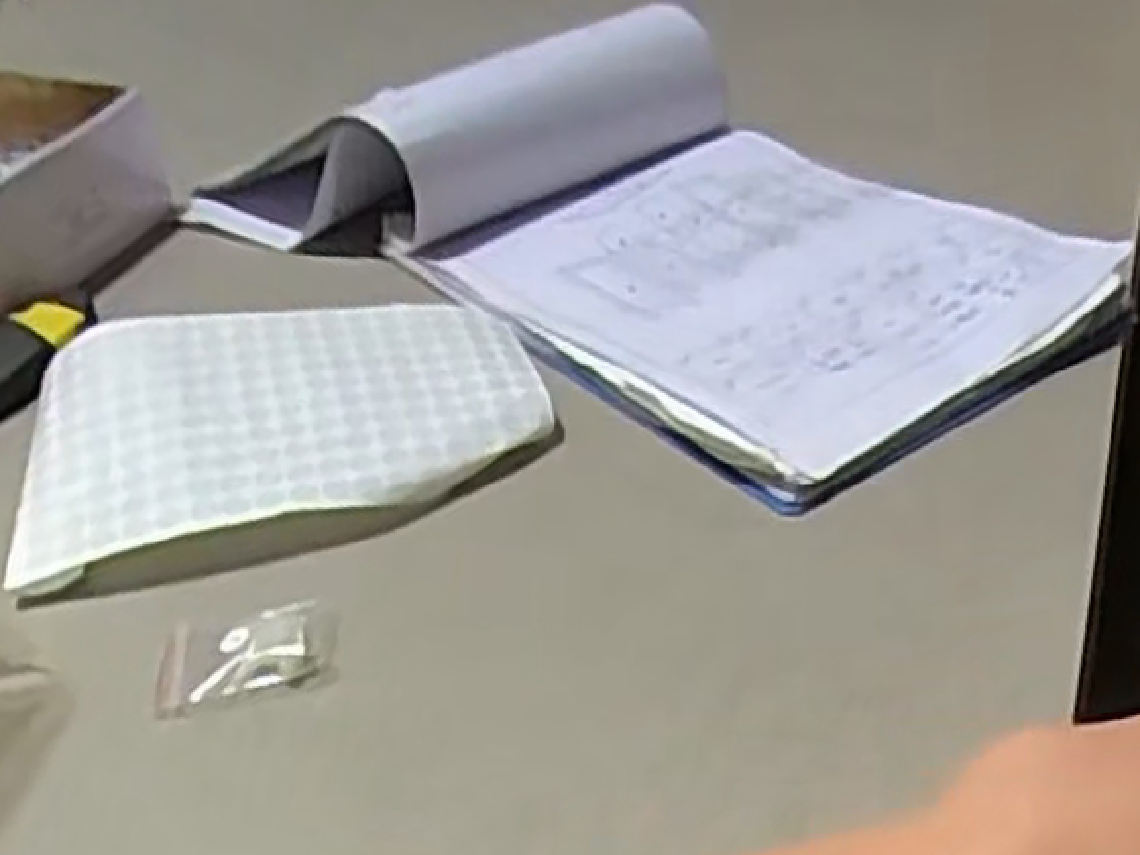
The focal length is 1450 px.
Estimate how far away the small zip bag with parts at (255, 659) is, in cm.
47.4
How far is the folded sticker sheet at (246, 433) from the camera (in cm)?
55.9
